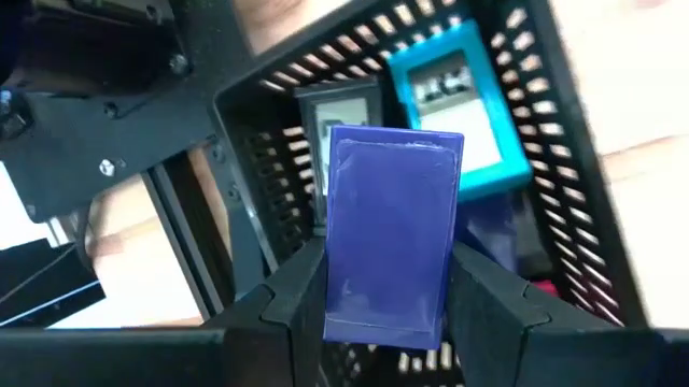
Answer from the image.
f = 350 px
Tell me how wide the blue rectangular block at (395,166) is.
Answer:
1.2 in
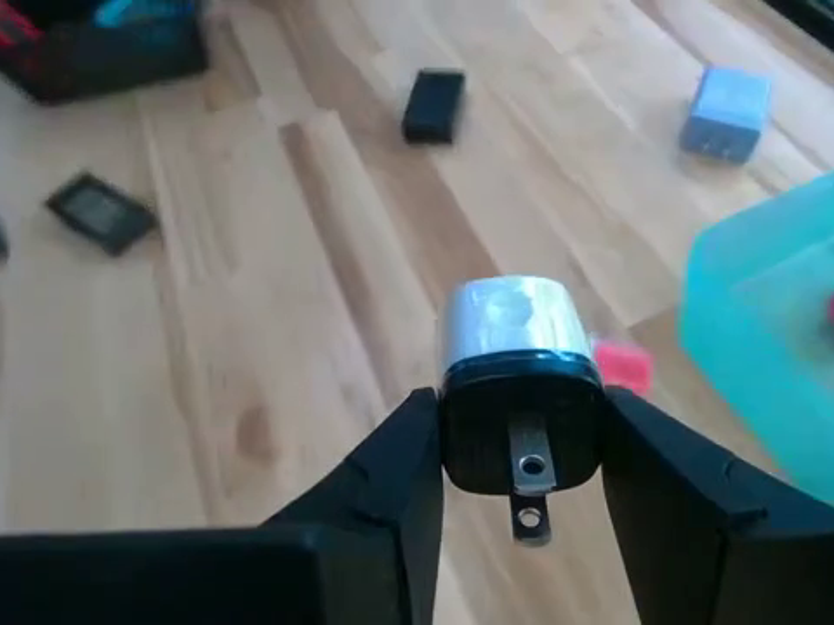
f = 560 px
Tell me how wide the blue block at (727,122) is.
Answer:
1.8 in
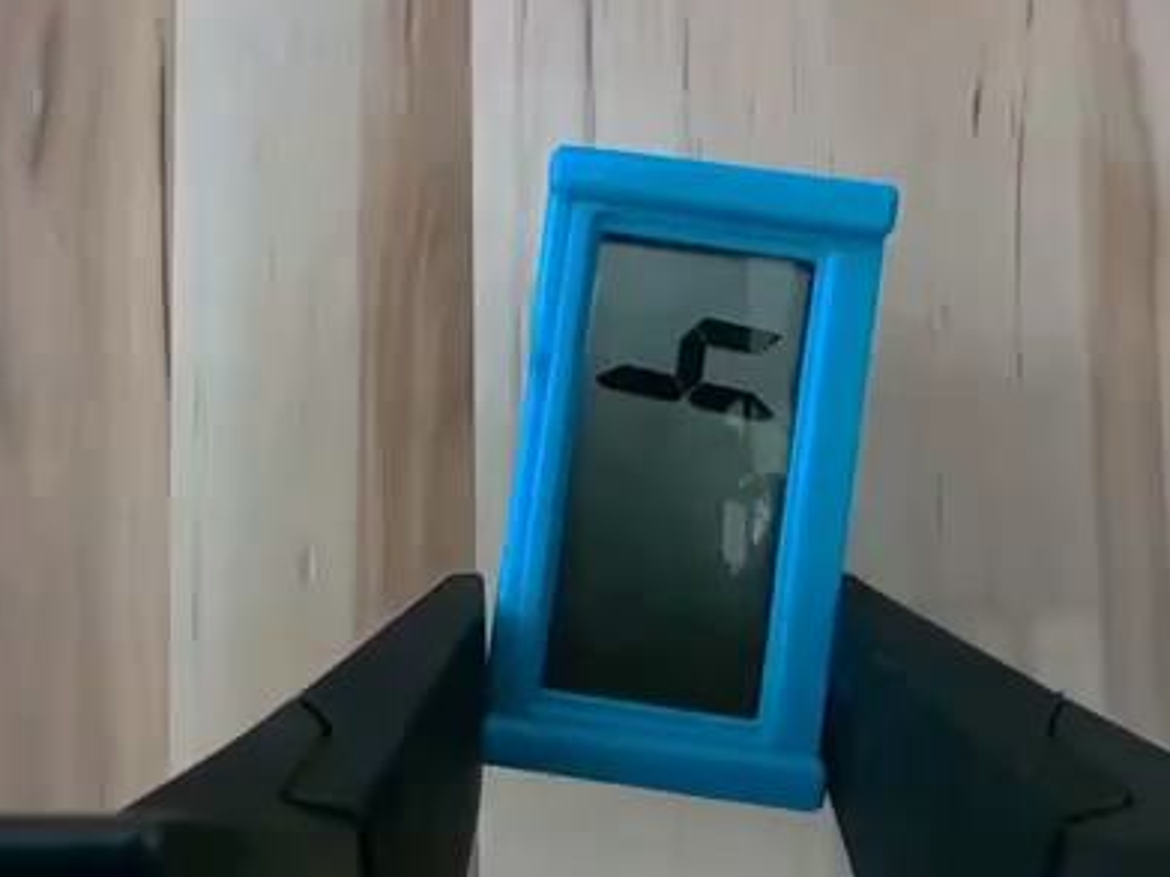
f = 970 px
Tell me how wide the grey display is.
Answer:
0.8 in
